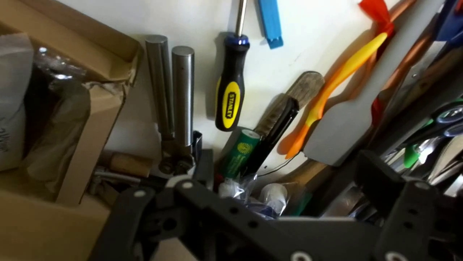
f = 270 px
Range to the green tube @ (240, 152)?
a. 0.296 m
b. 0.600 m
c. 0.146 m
a
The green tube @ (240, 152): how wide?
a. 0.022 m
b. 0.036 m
a
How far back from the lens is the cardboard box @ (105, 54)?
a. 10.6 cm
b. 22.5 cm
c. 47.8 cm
b
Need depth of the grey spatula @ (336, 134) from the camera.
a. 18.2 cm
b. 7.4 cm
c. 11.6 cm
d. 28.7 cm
d
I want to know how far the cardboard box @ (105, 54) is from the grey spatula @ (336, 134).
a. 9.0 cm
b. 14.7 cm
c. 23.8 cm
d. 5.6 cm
c
